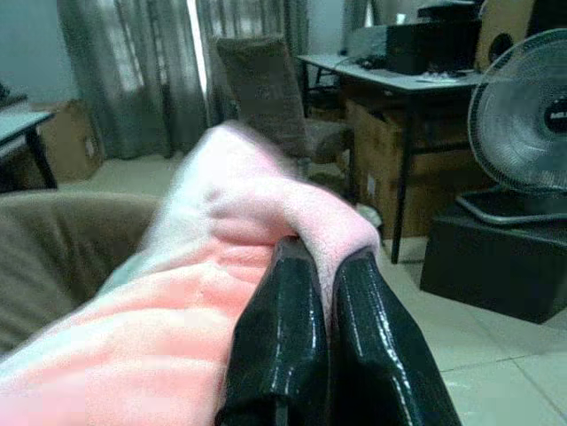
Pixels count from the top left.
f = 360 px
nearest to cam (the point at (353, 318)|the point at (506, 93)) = point at (353, 318)
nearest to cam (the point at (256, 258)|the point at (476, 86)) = point at (256, 258)
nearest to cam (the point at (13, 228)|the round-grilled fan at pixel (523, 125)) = point at (13, 228)
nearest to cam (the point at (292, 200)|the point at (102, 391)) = point at (102, 391)
